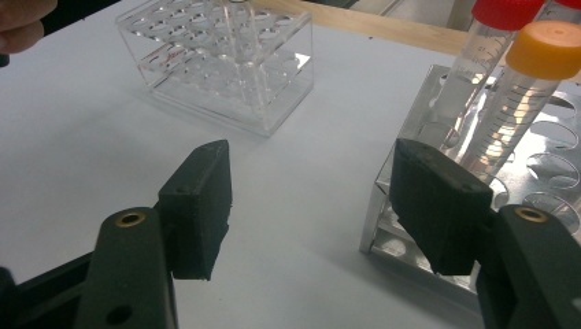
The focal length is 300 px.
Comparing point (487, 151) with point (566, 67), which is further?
point (487, 151)

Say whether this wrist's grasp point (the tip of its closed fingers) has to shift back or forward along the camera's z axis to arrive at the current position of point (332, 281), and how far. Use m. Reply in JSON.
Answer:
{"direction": "forward", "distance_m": 0.064}

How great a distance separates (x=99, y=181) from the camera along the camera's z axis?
9.35 inches

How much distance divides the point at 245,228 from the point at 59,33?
43.0 centimetres

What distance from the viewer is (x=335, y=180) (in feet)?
0.73

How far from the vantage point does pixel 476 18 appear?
0.12m

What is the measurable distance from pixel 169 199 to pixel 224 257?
13.0cm

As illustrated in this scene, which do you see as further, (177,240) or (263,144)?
(263,144)

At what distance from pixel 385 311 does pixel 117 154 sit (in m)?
0.24

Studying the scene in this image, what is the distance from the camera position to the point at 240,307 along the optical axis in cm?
17.0

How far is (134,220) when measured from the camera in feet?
0.23

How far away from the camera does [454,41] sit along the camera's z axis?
37.2 centimetres

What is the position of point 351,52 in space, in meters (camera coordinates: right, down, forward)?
(0.069, -0.125, 0.333)

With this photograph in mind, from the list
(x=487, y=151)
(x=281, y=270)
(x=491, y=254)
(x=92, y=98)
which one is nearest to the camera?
(x=491, y=254)

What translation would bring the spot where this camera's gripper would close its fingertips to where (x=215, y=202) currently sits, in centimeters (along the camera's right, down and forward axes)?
(-3.0, 0.4, -2.9)

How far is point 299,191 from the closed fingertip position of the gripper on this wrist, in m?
0.11

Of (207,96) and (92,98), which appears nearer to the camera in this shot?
(207,96)

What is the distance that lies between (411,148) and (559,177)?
0.08m

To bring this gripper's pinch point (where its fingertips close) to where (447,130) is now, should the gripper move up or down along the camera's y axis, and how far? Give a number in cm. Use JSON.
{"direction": "up", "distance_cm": 2.3}

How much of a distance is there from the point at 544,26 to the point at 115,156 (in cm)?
28.4

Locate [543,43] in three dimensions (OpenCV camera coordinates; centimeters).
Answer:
(8.0, -3.8, 9.3)

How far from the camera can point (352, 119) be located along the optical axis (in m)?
0.26

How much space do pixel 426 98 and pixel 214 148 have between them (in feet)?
0.41

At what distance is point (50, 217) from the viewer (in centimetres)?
21.8

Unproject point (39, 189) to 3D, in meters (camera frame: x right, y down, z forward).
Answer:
(-0.200, 0.020, 0.236)

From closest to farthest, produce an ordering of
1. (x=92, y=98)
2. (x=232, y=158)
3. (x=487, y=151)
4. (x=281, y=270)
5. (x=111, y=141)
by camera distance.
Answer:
(x=487, y=151), (x=281, y=270), (x=232, y=158), (x=111, y=141), (x=92, y=98)

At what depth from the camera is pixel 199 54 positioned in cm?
24.4
